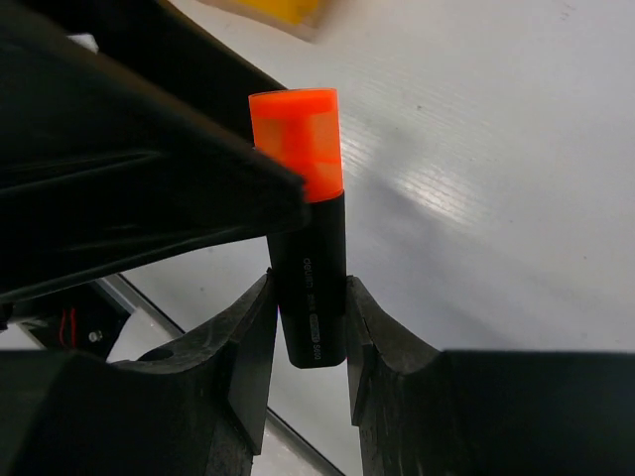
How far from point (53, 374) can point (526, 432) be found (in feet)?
0.129

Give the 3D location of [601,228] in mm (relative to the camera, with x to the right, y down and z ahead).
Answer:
(182, -4, 254)

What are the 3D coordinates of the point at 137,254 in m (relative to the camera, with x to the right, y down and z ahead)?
(-0.046, 0.005, 0.094)

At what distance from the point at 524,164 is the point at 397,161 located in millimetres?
90

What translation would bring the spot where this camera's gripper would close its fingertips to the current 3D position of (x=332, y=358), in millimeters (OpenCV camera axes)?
(8, 30, 5)

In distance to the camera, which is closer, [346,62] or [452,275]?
[452,275]

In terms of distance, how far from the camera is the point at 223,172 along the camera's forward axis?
9.0 centimetres

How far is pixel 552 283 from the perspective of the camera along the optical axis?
26.3 cm

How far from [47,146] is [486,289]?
269 mm

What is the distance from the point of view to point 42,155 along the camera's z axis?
0.084 meters

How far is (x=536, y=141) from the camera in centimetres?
27.0

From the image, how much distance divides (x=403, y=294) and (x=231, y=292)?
0.157m

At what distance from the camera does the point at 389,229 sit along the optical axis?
30.5 centimetres

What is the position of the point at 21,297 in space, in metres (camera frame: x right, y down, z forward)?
(-0.071, 0.014, 0.089)

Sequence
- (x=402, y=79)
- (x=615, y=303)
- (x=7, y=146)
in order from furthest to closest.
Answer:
1. (x=402, y=79)
2. (x=615, y=303)
3. (x=7, y=146)

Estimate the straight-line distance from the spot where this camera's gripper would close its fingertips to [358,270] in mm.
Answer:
168

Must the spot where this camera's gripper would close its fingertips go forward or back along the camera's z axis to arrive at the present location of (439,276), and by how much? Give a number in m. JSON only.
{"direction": "forward", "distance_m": 0.142}

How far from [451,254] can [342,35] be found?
0.664 feet

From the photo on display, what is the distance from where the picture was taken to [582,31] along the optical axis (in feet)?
0.859

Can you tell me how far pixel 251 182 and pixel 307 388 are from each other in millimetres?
274

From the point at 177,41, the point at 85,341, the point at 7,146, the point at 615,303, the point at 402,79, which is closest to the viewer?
the point at 7,146

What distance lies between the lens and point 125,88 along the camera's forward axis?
0.079 m

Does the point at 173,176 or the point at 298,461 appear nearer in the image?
the point at 173,176

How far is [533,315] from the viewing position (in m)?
0.267

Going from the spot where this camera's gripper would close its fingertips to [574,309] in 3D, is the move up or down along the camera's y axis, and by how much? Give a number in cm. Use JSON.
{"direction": "down", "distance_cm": 3.1}

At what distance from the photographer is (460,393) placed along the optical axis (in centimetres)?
3.2

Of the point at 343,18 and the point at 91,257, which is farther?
the point at 343,18
